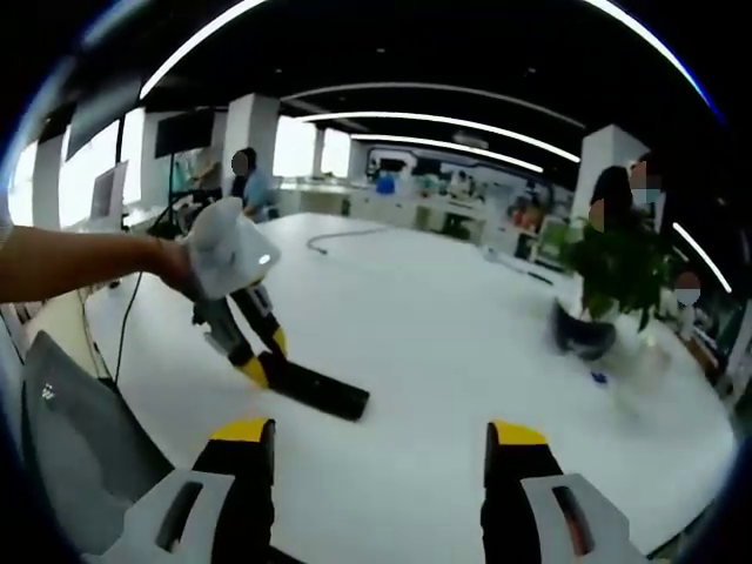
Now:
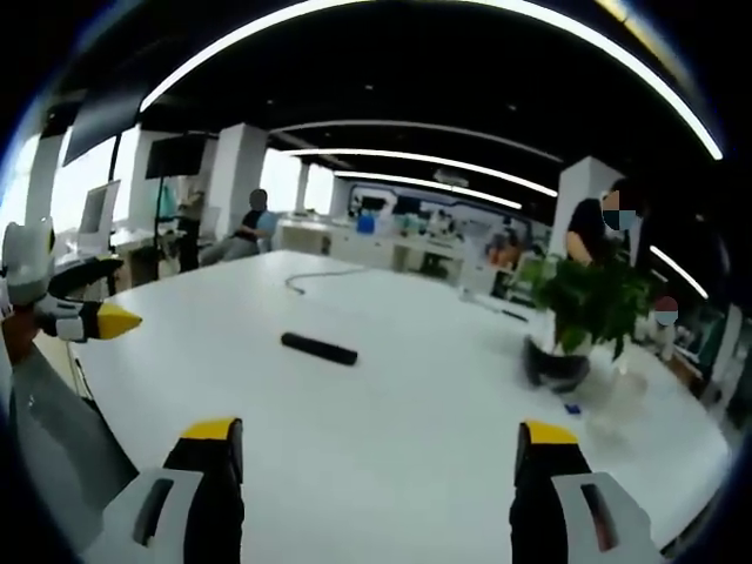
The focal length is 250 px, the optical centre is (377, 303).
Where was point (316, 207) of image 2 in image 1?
[334, 170]
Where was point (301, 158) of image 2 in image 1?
[315, 123]
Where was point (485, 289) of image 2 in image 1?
[509, 250]
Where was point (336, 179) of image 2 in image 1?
[353, 142]
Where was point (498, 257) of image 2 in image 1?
[522, 220]
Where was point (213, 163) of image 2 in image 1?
[224, 135]
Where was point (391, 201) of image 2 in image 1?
[411, 163]
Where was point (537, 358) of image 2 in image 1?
[565, 323]
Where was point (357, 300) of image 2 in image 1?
[382, 259]
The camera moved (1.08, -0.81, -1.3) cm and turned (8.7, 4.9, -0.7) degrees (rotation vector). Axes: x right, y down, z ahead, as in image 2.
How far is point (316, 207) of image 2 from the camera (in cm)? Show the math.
Same point in image 1: (334, 170)
Lens distortion: too large to triangulate
Estimated depth ≈ 528.8 cm
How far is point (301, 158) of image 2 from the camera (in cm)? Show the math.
Same point in image 1: (315, 123)
Lens distortion: too large to triangulate
Estimated depth ≈ 487.0 cm
